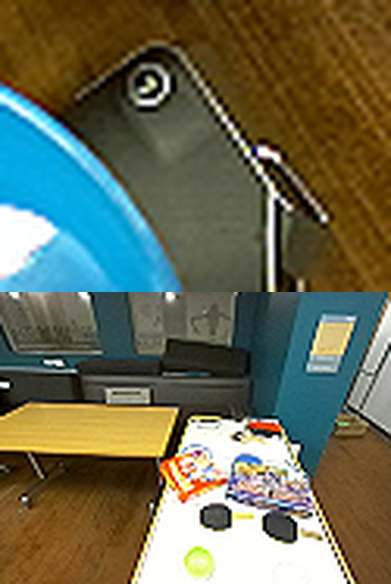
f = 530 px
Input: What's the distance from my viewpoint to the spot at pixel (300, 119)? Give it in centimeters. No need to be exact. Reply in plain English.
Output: Close to 90 centimetres.
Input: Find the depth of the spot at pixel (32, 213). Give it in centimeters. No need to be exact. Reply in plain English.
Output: 18 centimetres or so.
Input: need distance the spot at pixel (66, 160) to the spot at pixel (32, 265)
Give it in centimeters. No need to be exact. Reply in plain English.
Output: About 6 centimetres apart.
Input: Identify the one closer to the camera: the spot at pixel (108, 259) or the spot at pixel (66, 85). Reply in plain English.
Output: The spot at pixel (108, 259), by the look of it.
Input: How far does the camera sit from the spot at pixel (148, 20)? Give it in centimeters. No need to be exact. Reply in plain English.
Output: Looks like 97 centimetres.
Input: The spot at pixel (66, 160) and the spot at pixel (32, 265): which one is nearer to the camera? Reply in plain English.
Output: The spot at pixel (66, 160) is nearer.
